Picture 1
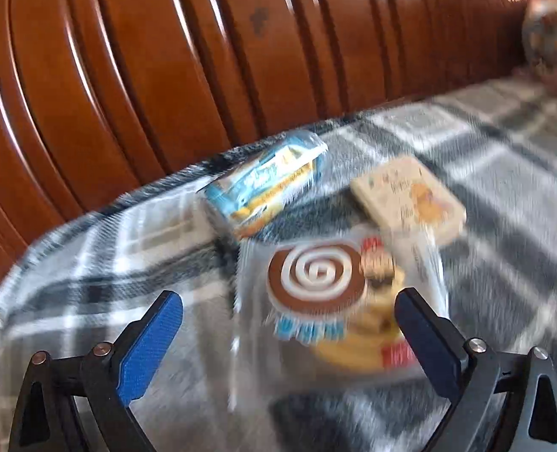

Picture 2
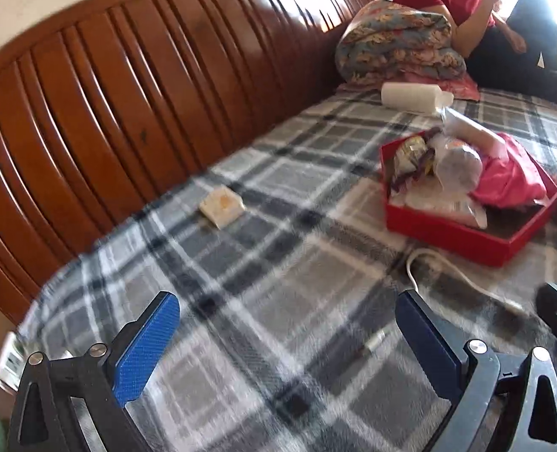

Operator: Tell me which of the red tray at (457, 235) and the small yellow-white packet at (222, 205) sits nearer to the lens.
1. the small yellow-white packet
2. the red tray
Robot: 2. the red tray
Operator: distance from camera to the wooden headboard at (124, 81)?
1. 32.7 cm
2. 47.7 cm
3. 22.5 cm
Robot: 2. 47.7 cm
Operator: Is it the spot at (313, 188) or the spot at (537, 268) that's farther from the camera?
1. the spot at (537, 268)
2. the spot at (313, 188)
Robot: 2. the spot at (313, 188)
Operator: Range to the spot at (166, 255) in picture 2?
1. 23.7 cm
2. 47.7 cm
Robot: 2. 47.7 cm
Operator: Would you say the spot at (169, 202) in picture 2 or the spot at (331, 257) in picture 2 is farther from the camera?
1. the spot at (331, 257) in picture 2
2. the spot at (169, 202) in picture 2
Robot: 2. the spot at (169, 202) in picture 2
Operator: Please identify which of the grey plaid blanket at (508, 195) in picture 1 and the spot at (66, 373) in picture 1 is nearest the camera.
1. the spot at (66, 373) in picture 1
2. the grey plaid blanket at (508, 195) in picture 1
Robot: 1. the spot at (66, 373) in picture 1
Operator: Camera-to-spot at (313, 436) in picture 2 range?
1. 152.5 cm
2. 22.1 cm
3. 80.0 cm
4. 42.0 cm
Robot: 2. 22.1 cm
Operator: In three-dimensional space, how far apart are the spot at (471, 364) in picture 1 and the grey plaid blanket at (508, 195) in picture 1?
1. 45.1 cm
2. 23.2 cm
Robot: 2. 23.2 cm
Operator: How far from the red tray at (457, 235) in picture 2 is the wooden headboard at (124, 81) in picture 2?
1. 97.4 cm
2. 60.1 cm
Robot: 2. 60.1 cm
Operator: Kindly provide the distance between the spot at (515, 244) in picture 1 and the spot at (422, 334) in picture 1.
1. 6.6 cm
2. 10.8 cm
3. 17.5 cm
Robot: 3. 17.5 cm
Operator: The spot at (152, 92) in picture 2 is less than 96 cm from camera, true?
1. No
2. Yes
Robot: 2. Yes
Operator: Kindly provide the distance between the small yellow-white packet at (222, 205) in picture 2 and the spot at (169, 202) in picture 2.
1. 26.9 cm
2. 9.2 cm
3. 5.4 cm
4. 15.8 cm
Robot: 4. 15.8 cm
